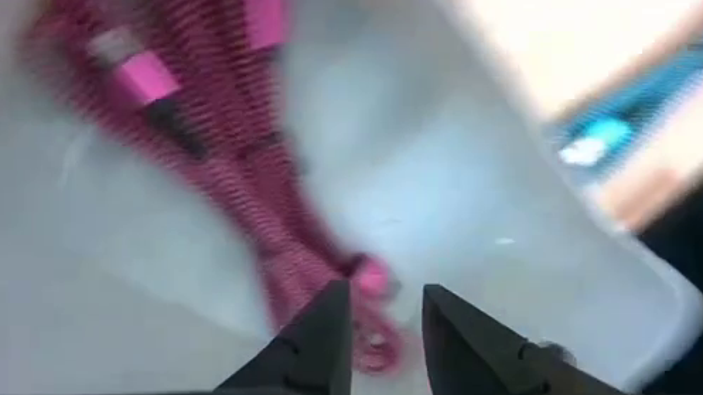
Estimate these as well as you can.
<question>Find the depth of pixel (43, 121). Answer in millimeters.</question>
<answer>Maybe 132 mm.</answer>
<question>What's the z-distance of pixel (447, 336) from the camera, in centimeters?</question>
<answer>Roughly 8.3 cm from the viewpoint.</answer>
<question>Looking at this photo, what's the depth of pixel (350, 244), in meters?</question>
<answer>I'd estimate 0.186 m.</answer>
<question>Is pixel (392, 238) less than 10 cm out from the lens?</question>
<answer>No.</answer>
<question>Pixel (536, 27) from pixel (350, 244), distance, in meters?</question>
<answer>It's about 0.106 m.</answer>
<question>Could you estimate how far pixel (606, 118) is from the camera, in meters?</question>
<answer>The camera is 0.189 m from pixel (606, 118).</answer>
